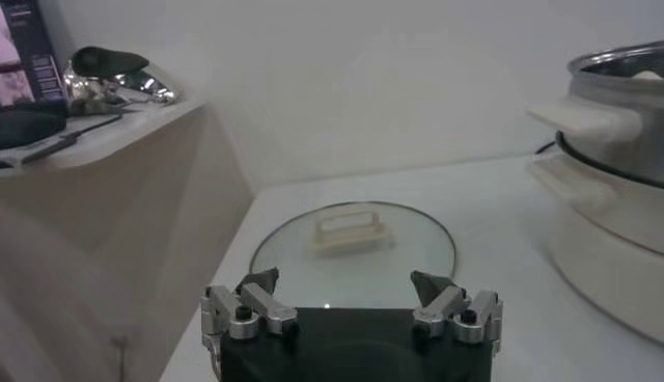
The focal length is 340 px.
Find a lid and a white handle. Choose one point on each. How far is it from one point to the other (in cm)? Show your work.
Lid: at (347, 251), depth ≈ 47.6 cm
White handle: at (600, 123), depth ≈ 25.2 cm
Offset in the image plane ≈ 22.5 cm
Depth offset = 47.6 − 25.2 = 22.4 cm
Straight-line distance = √(offset in the image plane² + depth offset²) = √(22.5² + 22.4²) = 31.7 cm
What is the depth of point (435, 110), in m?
0.659
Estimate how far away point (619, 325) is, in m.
0.319
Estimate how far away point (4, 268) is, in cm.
86.6
